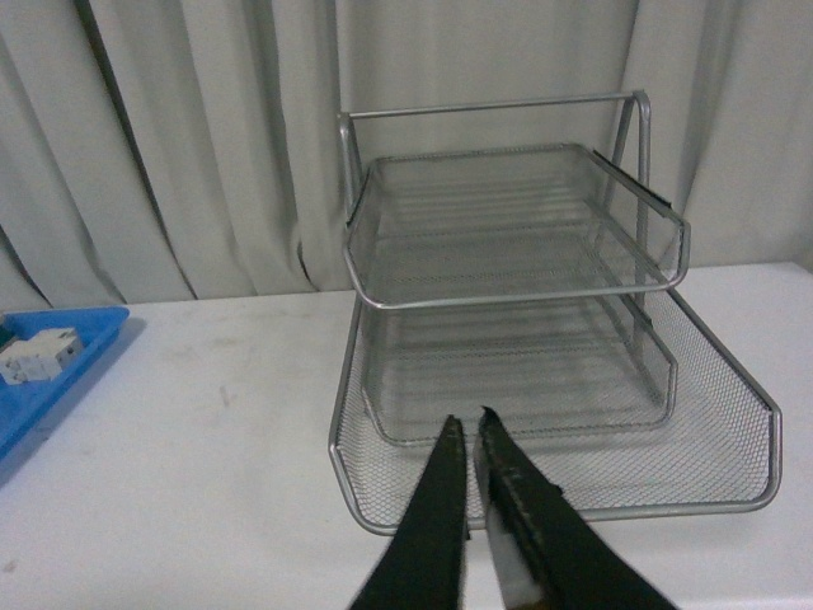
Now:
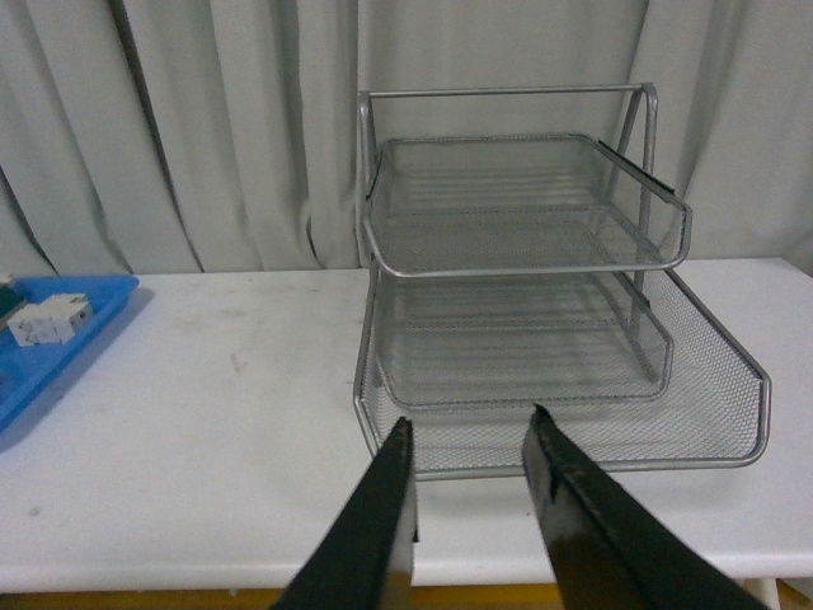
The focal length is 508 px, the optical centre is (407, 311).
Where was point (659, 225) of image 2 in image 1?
[658, 240]
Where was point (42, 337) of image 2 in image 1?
[30, 375]
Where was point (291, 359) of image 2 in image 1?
[282, 389]
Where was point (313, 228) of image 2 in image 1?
[304, 250]
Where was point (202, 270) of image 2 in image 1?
[195, 297]
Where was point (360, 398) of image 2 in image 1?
[335, 445]
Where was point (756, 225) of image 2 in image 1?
[765, 230]
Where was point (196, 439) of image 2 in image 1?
[181, 479]
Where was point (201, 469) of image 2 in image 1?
[185, 513]
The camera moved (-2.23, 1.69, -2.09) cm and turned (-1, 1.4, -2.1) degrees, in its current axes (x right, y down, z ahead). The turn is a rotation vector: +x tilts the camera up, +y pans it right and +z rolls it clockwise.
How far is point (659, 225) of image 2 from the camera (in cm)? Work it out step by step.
Same point in image 1: (658, 240)
Lens distortion: small
With the camera's turn undone = (658, 240) rotated by (1, -1.4, 2.1) degrees = (646, 241)
Shift in y = 241 - 225 = 16 px
Pixels from centre = 241 - 311 = -70 px
Depth = (focal length * move down - pixels from centre * move ahead) / shift = (508 * 1.69 - (-70) * (-2.09)) / 16 = (858.52 - 146.3) / 16 = 712.22 / 16 = 44.5 cm
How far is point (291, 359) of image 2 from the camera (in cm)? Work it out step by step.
Same point in image 1: (282, 389)
Lens distortion: small
With the camera's turn undone = (282, 389) rotated by (1, -1.4, 2.1) degrees = (266, 376)
Shift in x = 266 - 291 = -25 px
Pixels from centre = 266 - 407 = -141 px
Depth = (focal length * move right - pixels from centre * move ahead) / shift = (508 * (-2.23) - (-141) * (-2.09)) / (-25) = (-1132.84 - 294.69) / (-25) = -1427.53 / (-25) = 57.1 cm
